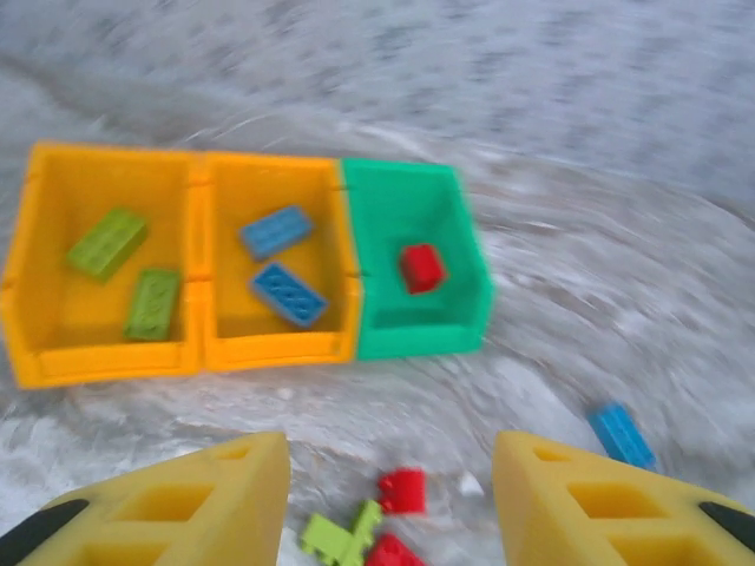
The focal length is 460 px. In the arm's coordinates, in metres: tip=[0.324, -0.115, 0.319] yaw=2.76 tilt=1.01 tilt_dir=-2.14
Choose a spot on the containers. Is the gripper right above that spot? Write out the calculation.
Containers: at (201, 354)
Spot straight below the gripper: (275, 531)
Offset right in the picture ≈ -0.073 m
Offset up in the picture ≈ 0.115 m
Picture right, in the arm's axes = (cos(yaw), sin(yaw)) = (cos(2.76), sin(2.76)) = (-0.928, 0.372)
Picture up, in the arm's axes = (-sin(yaw), cos(yaw)) = (-0.372, -0.928)
Move = offset right · picture right + offset up · picture up = -0.073 · (-0.928, 0.372) + 0.115 · (-0.372, -0.928) = (0.025, -0.134) m
Goal = tip + move = (0.324, -0.115) + (0.025, -0.134) = (0.349, -0.249) m
Length of the move = √(0.025² + (-0.134)²) = 0.136 m
Lined up (within 0.02 m)? 0.136 ≥ 0.02, so no
